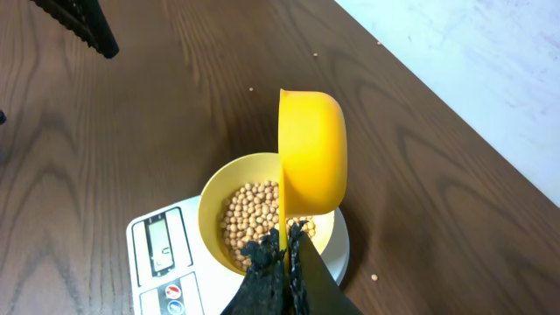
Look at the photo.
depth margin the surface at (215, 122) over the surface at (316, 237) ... 0.146 m
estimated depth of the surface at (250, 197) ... 0.290 m
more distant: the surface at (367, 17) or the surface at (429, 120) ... the surface at (367, 17)
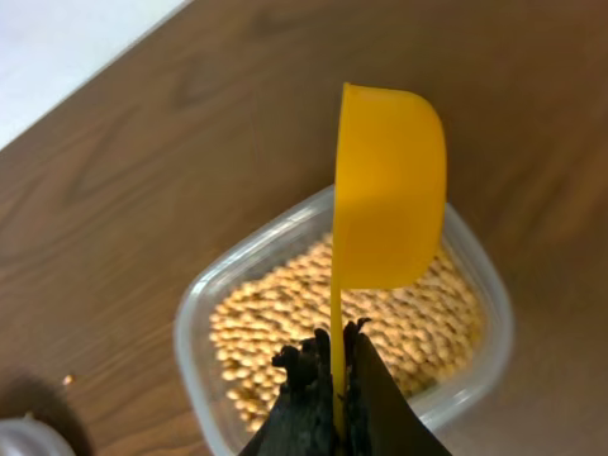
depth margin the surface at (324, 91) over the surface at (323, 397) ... 0.242 m
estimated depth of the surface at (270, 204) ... 0.306 m
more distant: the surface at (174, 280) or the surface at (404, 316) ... the surface at (174, 280)
